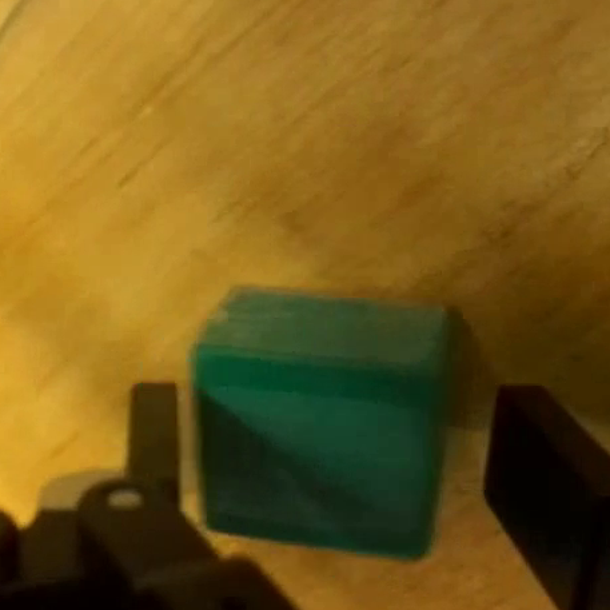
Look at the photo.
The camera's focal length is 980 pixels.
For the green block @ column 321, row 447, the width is 4.0 cm.
